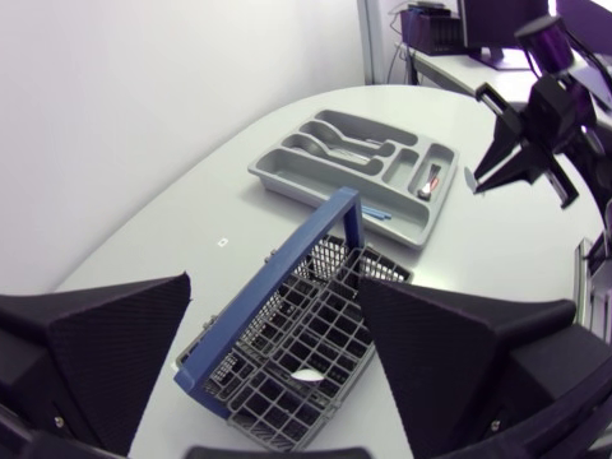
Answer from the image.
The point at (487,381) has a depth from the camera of 45 mm.
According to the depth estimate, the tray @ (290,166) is 596 mm from the camera.
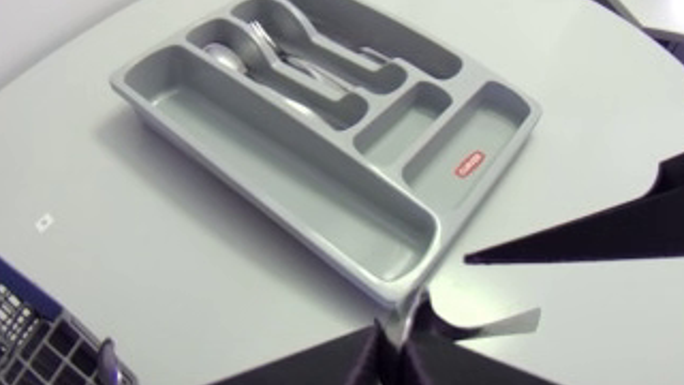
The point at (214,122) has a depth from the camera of 483 mm.
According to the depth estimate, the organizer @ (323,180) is 439 mm from the camera.
